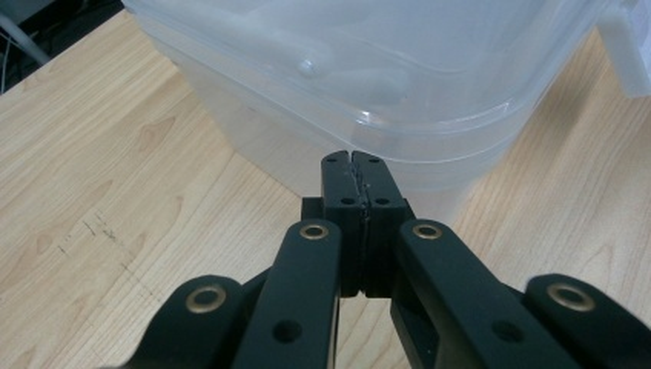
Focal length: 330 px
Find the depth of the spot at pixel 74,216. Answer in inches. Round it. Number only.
9

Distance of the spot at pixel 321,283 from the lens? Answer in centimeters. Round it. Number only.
6

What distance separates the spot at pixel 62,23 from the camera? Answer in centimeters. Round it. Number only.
163

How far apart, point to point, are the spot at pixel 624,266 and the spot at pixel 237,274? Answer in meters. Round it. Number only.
0.21

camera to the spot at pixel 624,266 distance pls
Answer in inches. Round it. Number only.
7

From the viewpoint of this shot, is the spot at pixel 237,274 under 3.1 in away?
Nope.

